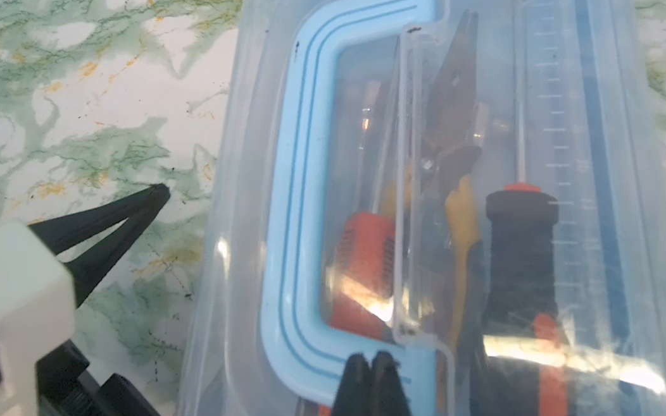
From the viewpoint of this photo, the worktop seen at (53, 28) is 36.5 centimetres away.
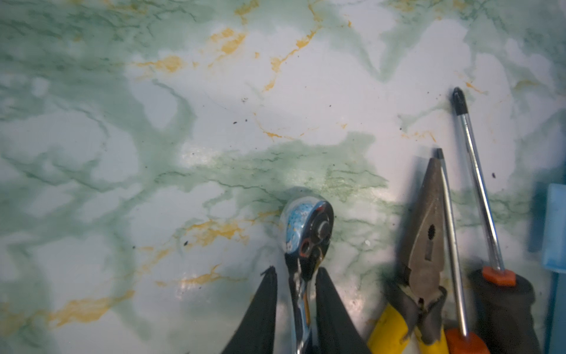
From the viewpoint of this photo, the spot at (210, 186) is 10.2 centimetres away.
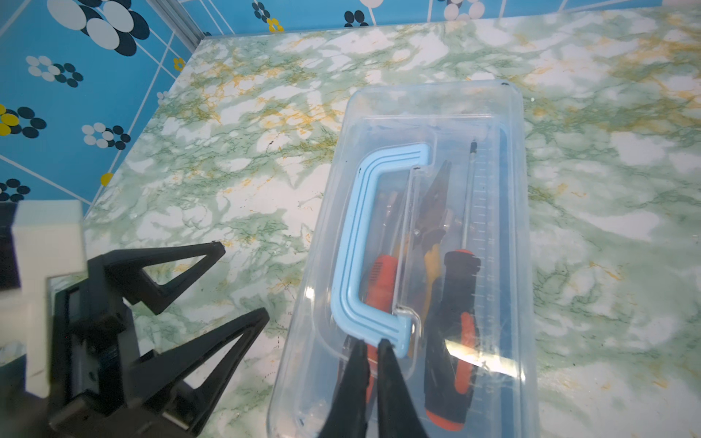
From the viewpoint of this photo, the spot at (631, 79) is 29.8 centimetres away.
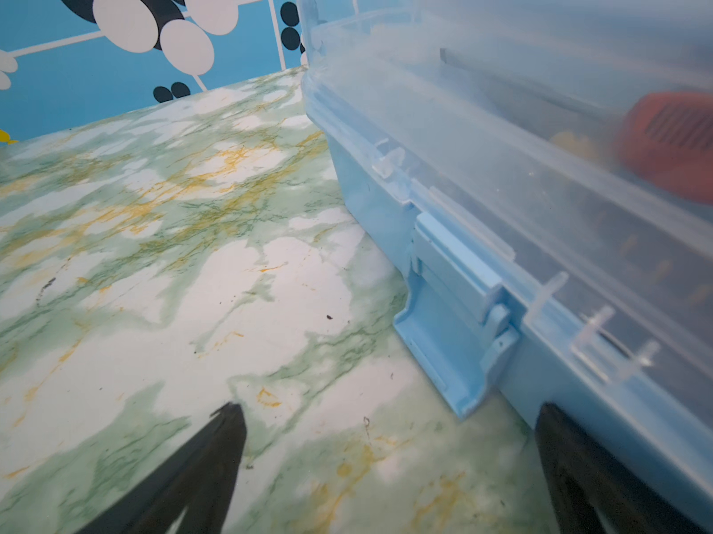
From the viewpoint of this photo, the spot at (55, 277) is 21.8 centimetres away.
